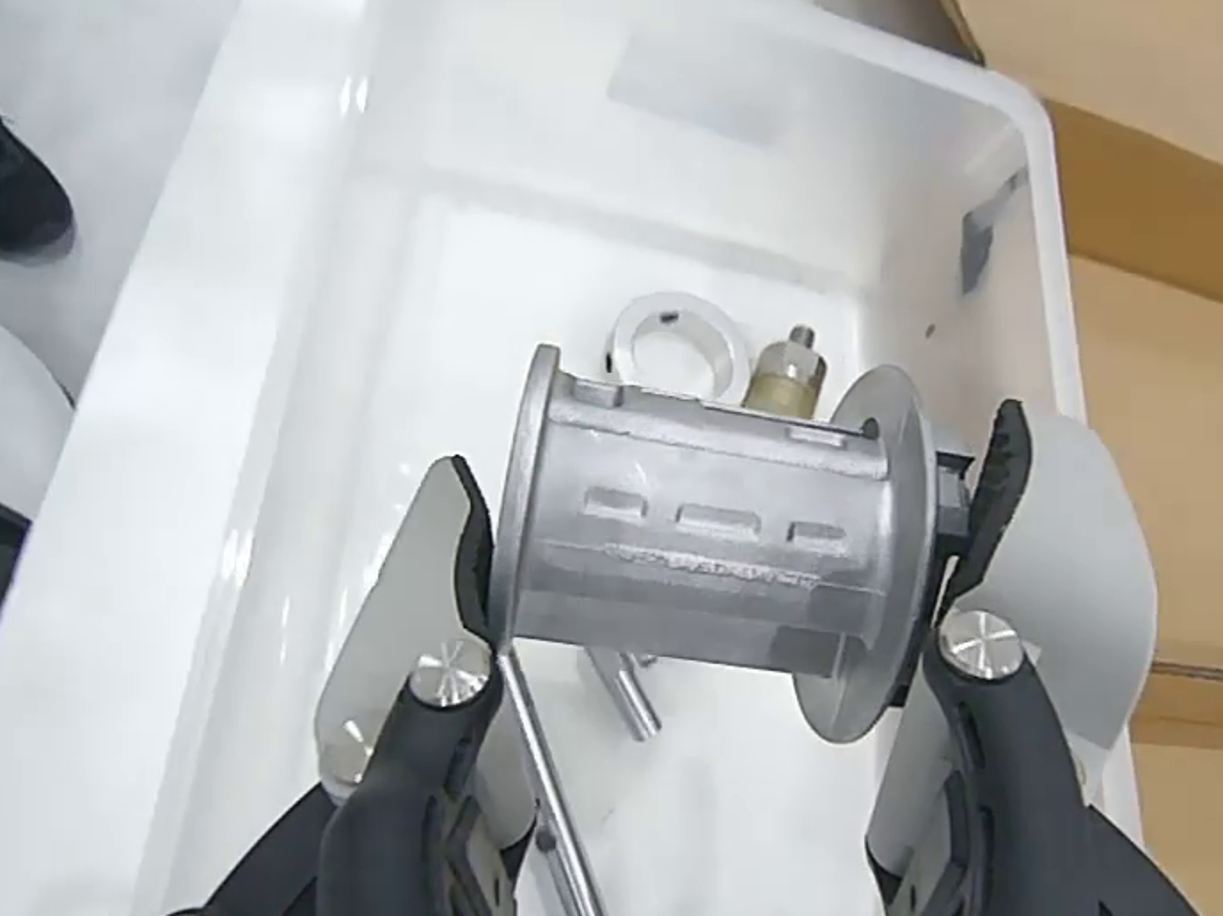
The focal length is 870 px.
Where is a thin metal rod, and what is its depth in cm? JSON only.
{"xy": [568, 833], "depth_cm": 22.6}
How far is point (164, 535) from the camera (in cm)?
22.9
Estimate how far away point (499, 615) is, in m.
0.11
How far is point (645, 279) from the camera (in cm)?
30.6
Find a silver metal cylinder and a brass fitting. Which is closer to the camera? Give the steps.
Silver metal cylinder: at (700, 551), depth ≈ 11.0 cm
Brass fitting: at (785, 373), depth ≈ 28.8 cm
Depths: 11.0 < 28.8
Closer: silver metal cylinder
